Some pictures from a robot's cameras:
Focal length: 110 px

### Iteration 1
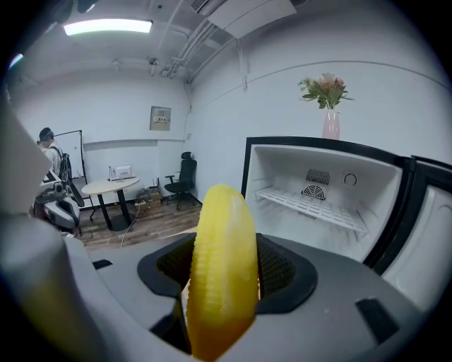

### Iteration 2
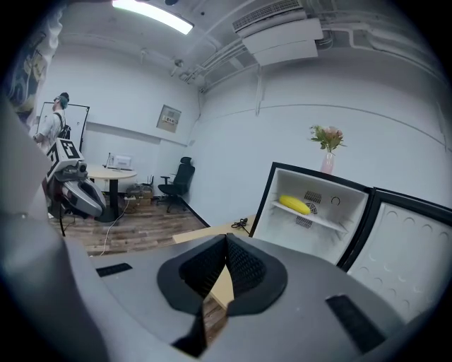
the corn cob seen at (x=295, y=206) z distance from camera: 0.4 metres
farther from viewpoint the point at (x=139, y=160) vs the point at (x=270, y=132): The point at (x=139, y=160)
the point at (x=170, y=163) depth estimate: 2.5 metres
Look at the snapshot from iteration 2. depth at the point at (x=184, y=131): 2.5 metres
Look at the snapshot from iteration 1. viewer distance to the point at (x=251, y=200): 0.4 metres
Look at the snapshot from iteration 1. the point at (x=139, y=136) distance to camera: 1.8 metres
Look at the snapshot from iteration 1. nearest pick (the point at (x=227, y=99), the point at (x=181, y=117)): The point at (x=227, y=99)
